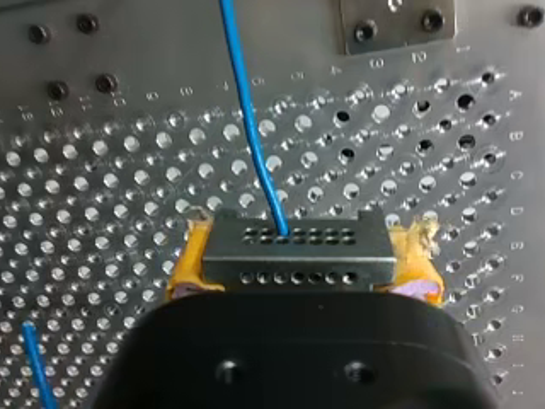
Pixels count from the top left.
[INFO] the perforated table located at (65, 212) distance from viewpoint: 0.325 m
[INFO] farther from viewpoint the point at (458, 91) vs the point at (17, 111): the point at (17, 111)
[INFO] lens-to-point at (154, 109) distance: 0.287 m
